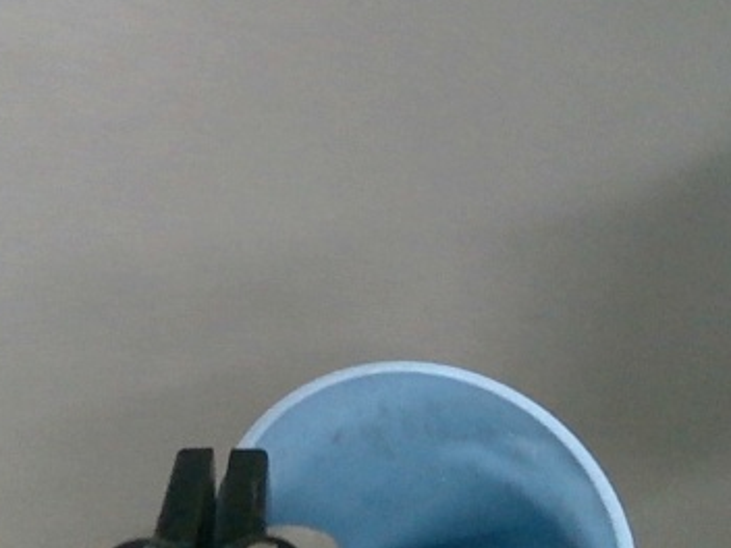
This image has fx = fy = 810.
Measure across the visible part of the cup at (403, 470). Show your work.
Real size ~ 7.2 cm
Edges: (256, 422), (634, 546)
Apparent size = sqrt((634 - 256)**2 + (546 - 422)**2) = 398 px
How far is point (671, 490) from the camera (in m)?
0.314
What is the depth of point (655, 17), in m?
0.260
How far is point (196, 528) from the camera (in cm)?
13.1
